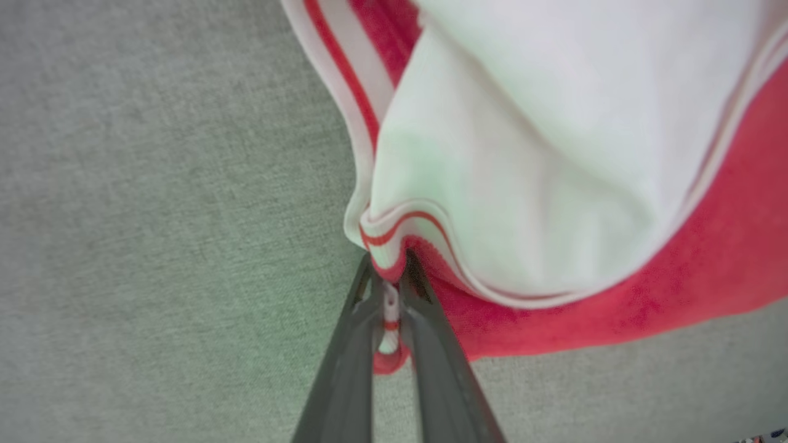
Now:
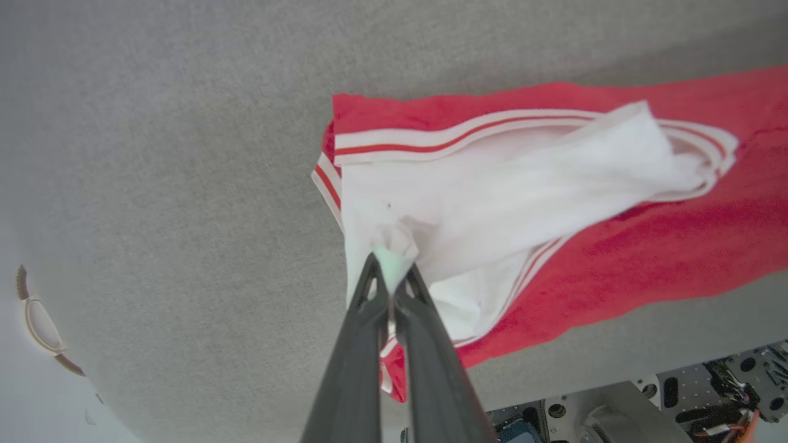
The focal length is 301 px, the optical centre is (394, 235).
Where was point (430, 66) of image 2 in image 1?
out of view
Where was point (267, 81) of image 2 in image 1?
out of view
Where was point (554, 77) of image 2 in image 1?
out of view
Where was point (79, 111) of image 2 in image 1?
out of view
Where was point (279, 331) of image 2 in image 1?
[215, 401]
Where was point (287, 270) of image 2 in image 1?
[238, 287]
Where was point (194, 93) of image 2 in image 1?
out of view
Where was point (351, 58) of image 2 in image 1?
out of view
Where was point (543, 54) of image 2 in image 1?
out of view
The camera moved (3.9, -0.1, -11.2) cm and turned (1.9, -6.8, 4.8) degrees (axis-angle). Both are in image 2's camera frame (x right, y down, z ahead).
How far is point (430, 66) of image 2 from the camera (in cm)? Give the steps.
In image 1: out of view, so can't triangulate
Depth ≈ 17.0 cm
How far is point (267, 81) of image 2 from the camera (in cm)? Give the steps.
In image 1: out of view, so can't triangulate
Depth ≈ 18.0 cm
